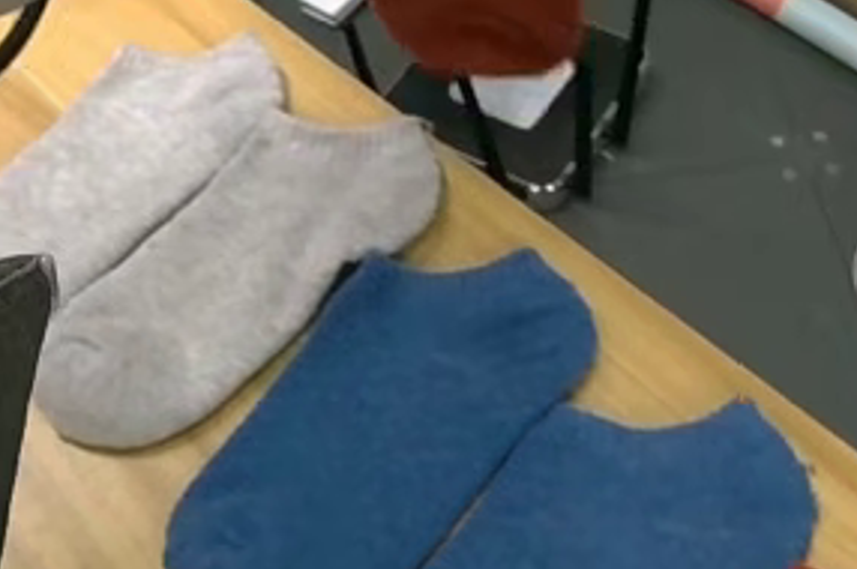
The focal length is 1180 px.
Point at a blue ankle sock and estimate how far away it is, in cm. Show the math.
Position in the image: (367, 450)
Edges: (286, 375), (455, 523)
Size in pixels = sqrt((455 - 286)^2 + (523 - 375)^2) = 225 px
Actual size ≈ 7.5 cm
Distance from the camera = focal length * actual size / size in pixels = 1180 * 7.5 / 225 = 39.3 cm
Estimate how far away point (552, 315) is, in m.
0.40
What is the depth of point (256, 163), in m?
0.46
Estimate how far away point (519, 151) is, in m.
1.20
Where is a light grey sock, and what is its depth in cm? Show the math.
Position in the image: (160, 342)
Edges: (54, 425), (408, 120)
Size in pixels = sqrt((408 - 54)^2 + (425 - 120)^2) = 467 px
Actual size ≈ 17.3 cm
Distance from the camera = focal length * actual size / size in pixels = 1180 * 17.3 / 467 = 43.7 cm
